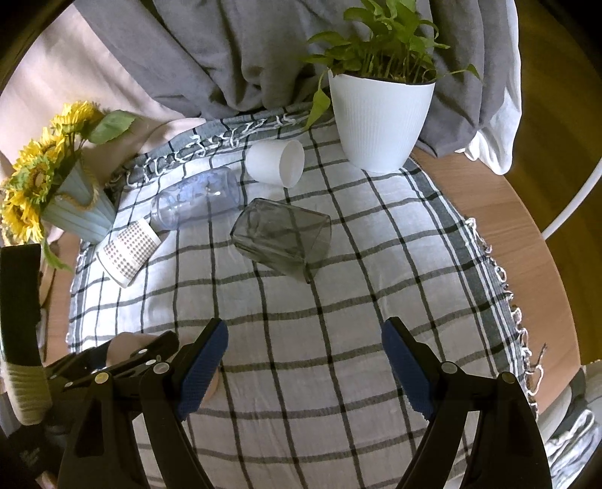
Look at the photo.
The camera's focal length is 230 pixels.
Prompt: Can you see whether the spot at (434, 118) or the spot at (330, 414) is farther from the camera?
Response: the spot at (434, 118)

Prompt: Which is closer to the camera if you compare the spot at (209, 248) and the spot at (376, 64)?
Response: the spot at (376, 64)

Prompt: Quick one: depth of the spot at (215, 172) in mm?
Response: approx. 304 millimeters

Prompt: Of the spot at (293, 115) and the spot at (423, 377), which one is farther from the camera?
Response: the spot at (293, 115)

